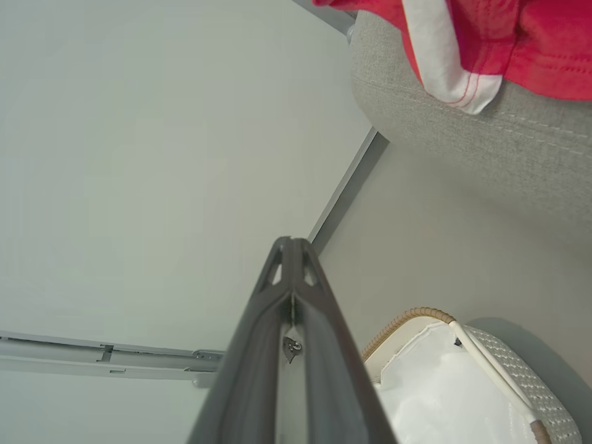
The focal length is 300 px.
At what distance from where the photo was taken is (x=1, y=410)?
569 millimetres

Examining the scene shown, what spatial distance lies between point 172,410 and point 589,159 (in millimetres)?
891

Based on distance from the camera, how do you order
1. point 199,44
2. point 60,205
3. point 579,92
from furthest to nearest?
point 60,205
point 199,44
point 579,92

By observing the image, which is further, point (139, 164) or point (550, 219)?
point (139, 164)

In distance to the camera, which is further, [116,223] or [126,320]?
[126,320]

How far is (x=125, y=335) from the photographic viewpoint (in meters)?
0.823

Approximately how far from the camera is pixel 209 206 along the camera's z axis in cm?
69.9

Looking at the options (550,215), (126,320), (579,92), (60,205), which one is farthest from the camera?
(126,320)

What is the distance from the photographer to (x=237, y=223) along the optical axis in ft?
2.439

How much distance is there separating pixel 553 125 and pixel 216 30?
21.62 inches

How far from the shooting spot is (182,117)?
584 mm

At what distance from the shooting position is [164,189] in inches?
25.42

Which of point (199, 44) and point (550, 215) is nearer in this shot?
point (550, 215)

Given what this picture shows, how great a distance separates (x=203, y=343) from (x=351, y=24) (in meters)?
0.926

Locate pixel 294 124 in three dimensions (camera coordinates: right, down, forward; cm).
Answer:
(-0.4, -21.2, 65.5)

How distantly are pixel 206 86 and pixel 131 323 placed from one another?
658 mm

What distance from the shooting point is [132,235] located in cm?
67.8

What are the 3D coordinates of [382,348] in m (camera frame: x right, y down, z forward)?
(0.125, 0.186, 0.447)

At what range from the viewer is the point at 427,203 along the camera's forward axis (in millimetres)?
616

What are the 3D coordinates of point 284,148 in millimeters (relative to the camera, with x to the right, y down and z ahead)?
(-26, -164, 678)

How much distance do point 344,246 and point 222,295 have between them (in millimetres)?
369

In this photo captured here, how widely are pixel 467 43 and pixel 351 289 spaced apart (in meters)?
0.635

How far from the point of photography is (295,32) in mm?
565
